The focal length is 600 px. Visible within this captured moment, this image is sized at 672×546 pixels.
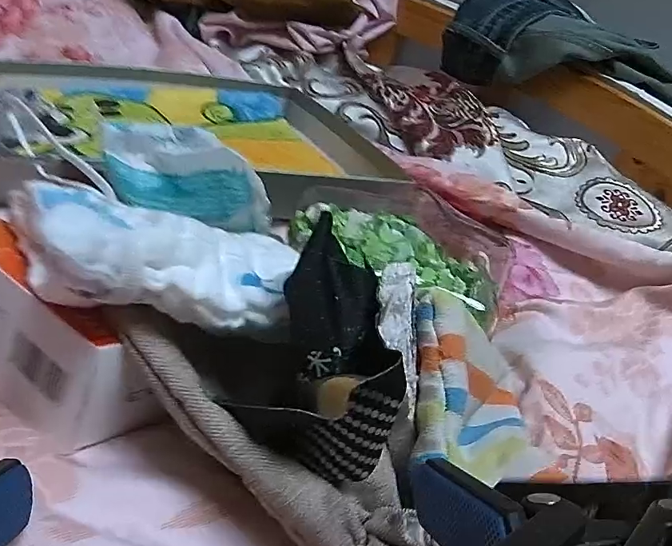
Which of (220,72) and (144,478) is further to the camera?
(220,72)

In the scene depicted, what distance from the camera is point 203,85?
578mm

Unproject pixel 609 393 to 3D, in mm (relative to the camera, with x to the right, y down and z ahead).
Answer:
(181, 73, 356)

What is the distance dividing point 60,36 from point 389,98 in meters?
0.379

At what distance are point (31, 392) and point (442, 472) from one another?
14.3 centimetres

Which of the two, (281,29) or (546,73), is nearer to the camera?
(546,73)

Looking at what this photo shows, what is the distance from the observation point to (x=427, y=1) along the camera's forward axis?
0.745 metres

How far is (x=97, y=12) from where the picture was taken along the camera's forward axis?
675 mm

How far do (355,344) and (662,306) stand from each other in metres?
0.353

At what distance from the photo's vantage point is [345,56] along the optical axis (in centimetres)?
72.7

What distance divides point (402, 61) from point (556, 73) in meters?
0.240

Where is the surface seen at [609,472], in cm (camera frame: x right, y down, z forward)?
(14.8, 9.9, 28.1)

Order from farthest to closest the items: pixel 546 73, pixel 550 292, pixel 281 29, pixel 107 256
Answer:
pixel 281 29
pixel 546 73
pixel 550 292
pixel 107 256

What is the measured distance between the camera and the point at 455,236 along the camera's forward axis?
1.230 ft

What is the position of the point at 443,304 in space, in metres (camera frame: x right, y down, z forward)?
(0.044, 0.012, 0.243)

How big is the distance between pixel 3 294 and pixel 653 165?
0.602 meters

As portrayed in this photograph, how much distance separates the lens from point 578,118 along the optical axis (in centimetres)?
61.6

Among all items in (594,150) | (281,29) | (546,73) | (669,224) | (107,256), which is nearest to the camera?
(107,256)

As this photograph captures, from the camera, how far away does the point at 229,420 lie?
18.1 cm

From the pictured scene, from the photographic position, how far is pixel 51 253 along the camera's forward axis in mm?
150

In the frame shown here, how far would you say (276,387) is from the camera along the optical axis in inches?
7.76

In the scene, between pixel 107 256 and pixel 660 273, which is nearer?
pixel 107 256

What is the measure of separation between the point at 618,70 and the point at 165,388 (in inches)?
24.56
